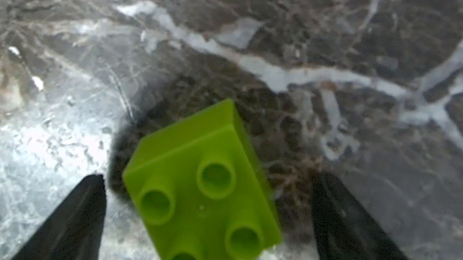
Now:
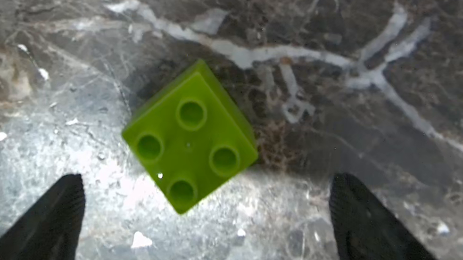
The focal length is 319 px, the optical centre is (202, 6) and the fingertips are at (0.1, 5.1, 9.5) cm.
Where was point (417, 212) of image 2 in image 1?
out of view
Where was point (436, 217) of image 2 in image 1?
out of view
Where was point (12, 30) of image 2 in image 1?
[2, 29]
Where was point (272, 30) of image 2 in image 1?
[314, 48]
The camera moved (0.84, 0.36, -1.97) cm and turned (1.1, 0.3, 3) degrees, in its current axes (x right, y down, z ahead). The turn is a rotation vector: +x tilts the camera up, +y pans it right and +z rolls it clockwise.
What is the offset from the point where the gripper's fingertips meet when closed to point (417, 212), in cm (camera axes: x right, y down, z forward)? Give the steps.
Same point in image 1: out of view, so can't triangulate
Estimated depth ≈ 11.6 cm
Right of the camera ≈ 7.8 cm
Down from the camera ≈ 7.0 cm
From the fingertips = (right, down, depth) - fingertips = (7.8, 7.0, 11.6) - (0.1, 5.1, 9.5) = (7.7, 1.9, 2.1) cm
If I closed now, would that point be between the fingertips? no
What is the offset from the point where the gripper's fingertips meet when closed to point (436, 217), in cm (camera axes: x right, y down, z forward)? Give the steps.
Same point in image 1: out of view, so can't triangulate
Estimated depth ≈ 11.6 cm
Right of the camera ≈ 8.5 cm
Down from the camera ≈ 7.2 cm
From the fingertips = (right, down, depth) - fingertips = (8.5, 7.2, 11.6) - (0.1, 5.1, 9.5) = (8.4, 2.1, 2.1) cm
If I closed now, would that point be between the fingertips? no
